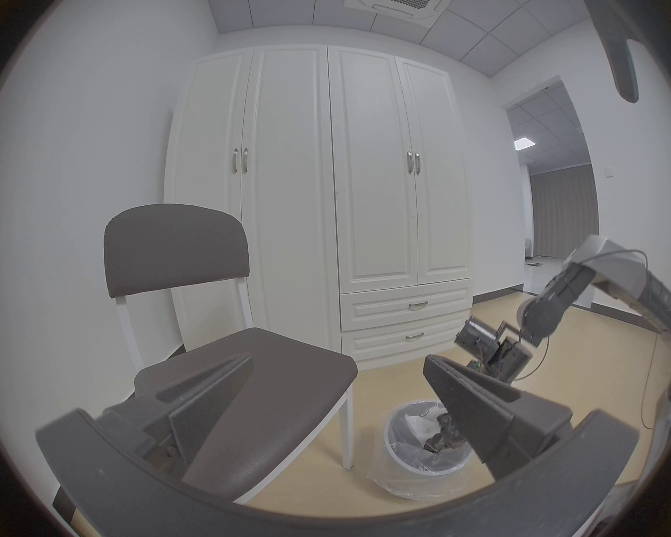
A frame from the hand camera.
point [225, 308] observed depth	765 mm
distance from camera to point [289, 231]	768 mm
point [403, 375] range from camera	861 mm
